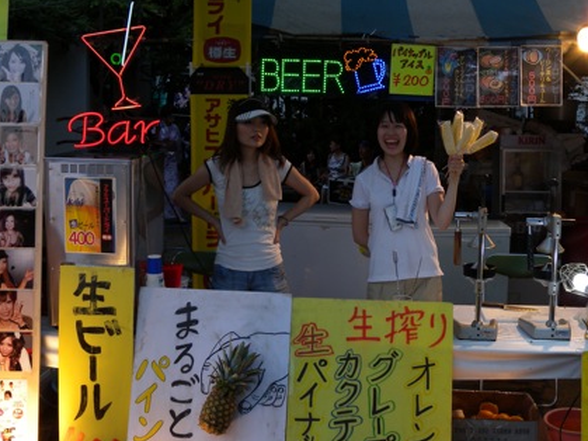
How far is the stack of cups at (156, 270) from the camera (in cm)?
390.2
